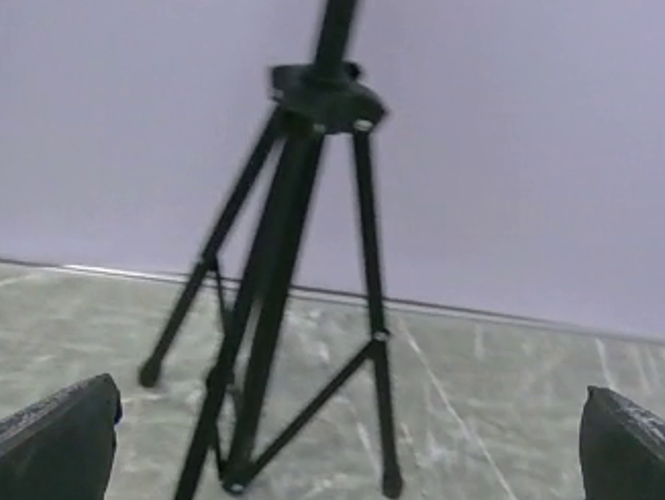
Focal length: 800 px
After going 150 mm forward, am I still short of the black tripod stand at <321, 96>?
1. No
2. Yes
2. Yes
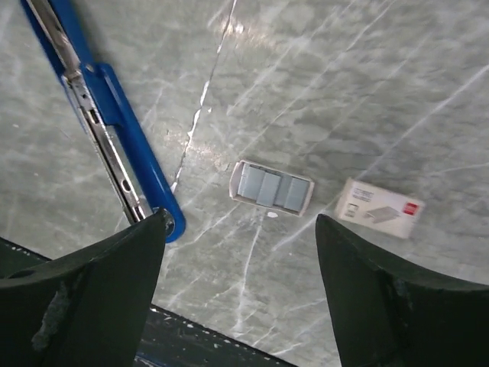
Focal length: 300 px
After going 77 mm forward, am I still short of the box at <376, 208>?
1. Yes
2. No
2. No
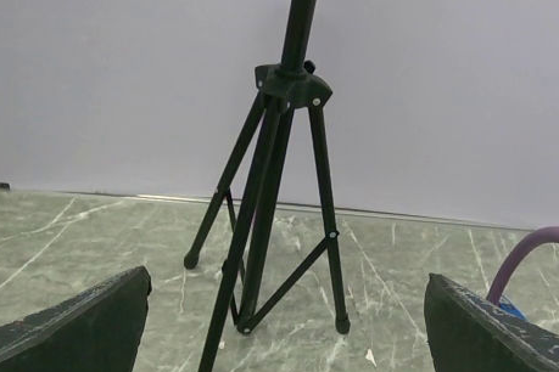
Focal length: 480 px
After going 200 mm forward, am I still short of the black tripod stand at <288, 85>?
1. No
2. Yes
2. Yes
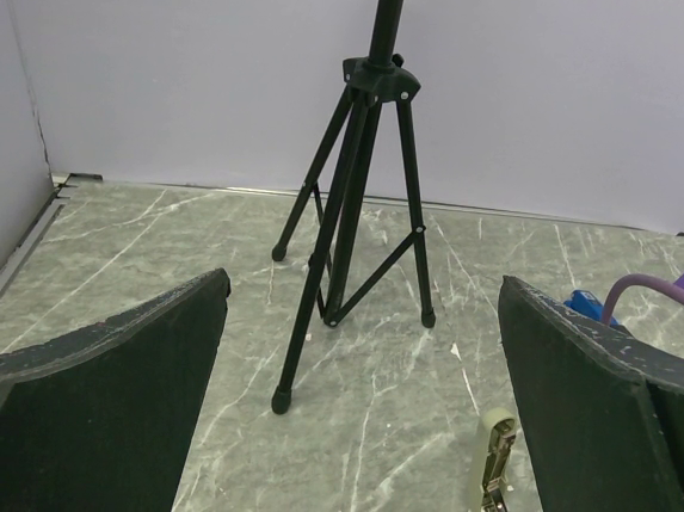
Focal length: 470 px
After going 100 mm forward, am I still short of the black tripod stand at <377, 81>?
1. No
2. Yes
2. Yes
